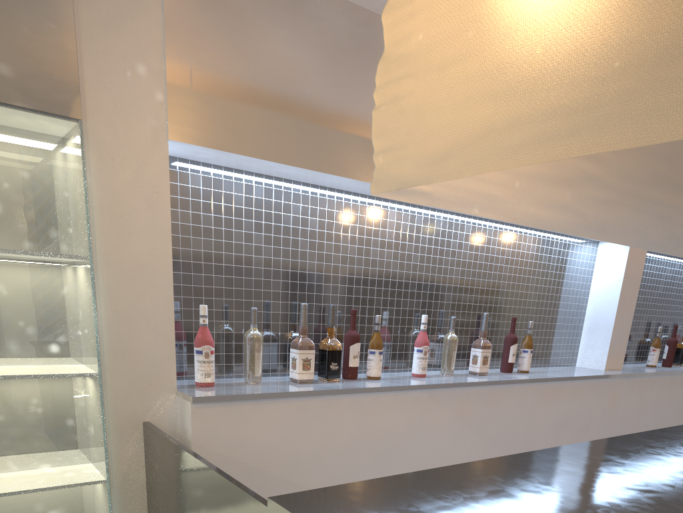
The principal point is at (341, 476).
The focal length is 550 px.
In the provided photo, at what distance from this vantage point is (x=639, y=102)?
1.33 ft

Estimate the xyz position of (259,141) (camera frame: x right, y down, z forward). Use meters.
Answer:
(-0.17, -0.69, 1.13)

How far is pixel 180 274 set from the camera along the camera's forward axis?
1244mm

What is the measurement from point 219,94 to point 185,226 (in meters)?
0.27

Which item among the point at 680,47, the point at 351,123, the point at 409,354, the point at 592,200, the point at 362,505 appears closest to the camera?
the point at 680,47

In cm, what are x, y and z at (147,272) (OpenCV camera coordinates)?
(-38, -40, 109)

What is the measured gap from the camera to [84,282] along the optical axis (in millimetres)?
1018

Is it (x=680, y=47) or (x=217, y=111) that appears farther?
(x=217, y=111)

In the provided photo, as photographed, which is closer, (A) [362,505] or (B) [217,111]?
(A) [362,505]

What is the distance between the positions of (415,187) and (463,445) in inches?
41.1

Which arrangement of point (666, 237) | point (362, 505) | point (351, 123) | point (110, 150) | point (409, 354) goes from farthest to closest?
point (409, 354) > point (351, 123) > point (666, 237) > point (110, 150) > point (362, 505)

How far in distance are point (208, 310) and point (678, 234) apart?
1.01 m

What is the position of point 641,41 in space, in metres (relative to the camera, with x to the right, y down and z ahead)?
(0.22, -0.32, 0.40)

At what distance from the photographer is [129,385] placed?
1128 millimetres

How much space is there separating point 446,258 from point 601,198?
0.81m

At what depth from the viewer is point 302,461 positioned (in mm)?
1333

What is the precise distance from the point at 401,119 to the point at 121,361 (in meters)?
0.73

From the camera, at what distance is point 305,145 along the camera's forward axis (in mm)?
1193

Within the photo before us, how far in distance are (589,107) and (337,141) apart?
0.95m

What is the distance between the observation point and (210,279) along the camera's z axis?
1.29m

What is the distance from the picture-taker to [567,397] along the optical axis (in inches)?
75.4

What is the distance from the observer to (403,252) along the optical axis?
1.59 m

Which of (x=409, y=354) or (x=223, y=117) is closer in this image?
(x=223, y=117)
